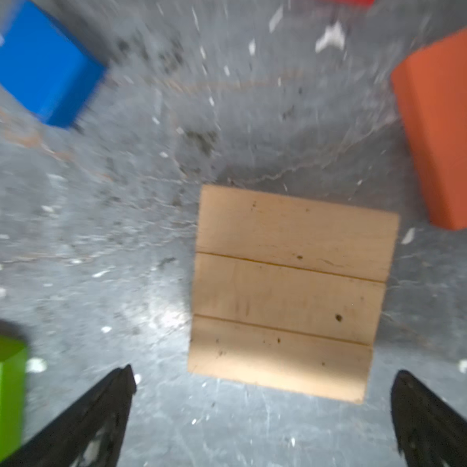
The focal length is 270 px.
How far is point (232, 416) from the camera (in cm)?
13.1
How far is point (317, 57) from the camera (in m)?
0.104
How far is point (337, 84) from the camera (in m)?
0.105
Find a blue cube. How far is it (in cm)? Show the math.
Pixel: (41, 64)
Endpoints: (14, 96), (69, 32)
Apparent span = sqrt((69 - 14)^2 + (96 - 32)^2) = 84 px
Physical span: about 3.0 cm
Depth = focal length * physical span / apparent span = 270 * 3.0 / 84 = 9.6 cm
